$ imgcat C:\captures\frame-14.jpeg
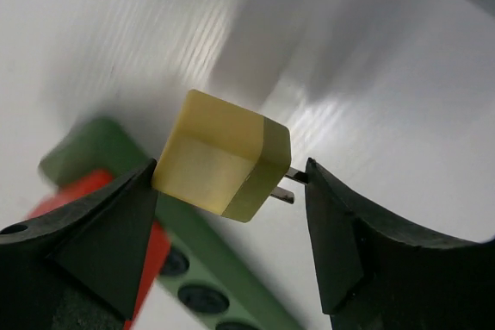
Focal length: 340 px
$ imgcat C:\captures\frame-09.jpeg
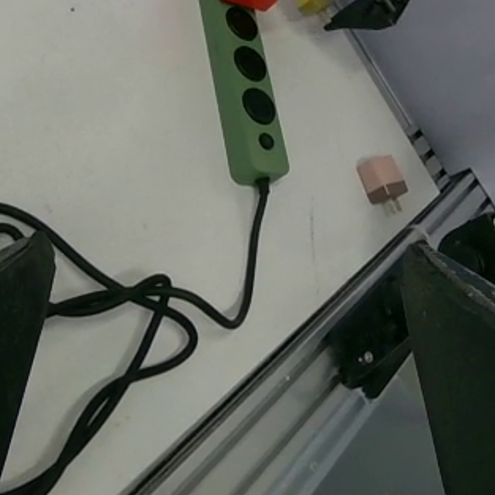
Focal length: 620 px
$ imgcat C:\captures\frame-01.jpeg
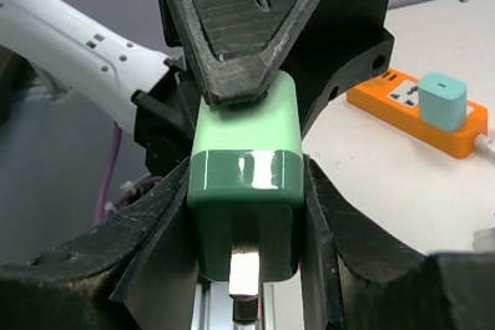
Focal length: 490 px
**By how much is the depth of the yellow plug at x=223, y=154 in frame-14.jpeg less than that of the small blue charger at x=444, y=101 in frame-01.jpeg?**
32.4 cm.

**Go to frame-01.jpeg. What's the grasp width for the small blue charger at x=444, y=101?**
4.3 cm.

